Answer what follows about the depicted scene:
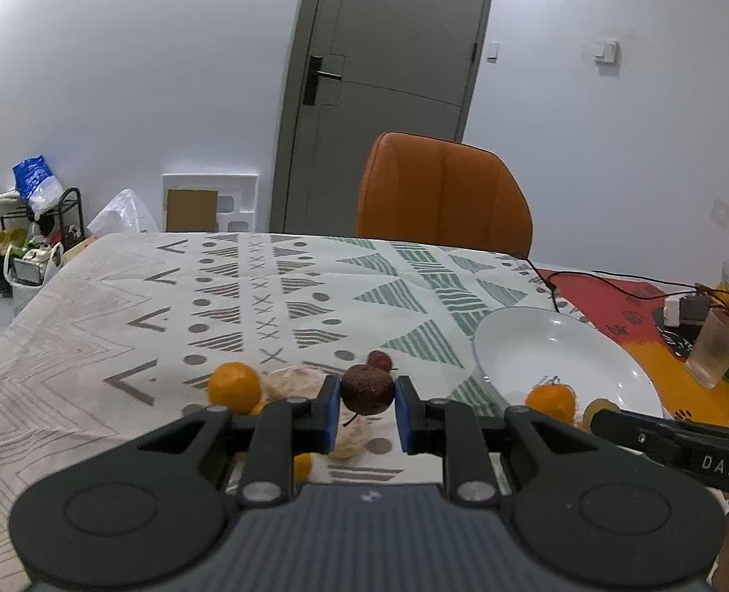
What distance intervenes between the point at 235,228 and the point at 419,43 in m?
1.258

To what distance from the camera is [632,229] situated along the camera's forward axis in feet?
2.719

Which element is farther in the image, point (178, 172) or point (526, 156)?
point (178, 172)

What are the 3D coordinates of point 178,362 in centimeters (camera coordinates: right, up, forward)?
(-14.8, -5.3, 26.2)

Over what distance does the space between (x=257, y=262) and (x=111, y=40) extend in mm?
1638

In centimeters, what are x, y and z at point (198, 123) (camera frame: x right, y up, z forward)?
(-75.2, 77.8, 139.7)

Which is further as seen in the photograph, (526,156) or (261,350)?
(526,156)

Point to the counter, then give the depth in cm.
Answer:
(127, 314), 30.5 cm

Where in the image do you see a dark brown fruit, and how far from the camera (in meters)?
(367, 389), 0.133 meters

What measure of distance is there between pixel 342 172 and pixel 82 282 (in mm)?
1486

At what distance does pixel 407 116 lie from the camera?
161.1 centimetres

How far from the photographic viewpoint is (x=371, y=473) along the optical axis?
0.220 metres

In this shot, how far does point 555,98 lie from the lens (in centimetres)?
107.2

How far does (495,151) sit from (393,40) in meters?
0.708

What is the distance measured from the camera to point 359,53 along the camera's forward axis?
4.610ft

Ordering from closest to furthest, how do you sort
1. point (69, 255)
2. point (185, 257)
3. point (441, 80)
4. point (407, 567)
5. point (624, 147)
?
point (407, 567) → point (185, 257) → point (624, 147) → point (69, 255) → point (441, 80)

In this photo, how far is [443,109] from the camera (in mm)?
1628

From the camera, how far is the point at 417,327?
0.374 meters

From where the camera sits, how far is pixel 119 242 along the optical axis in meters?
0.430
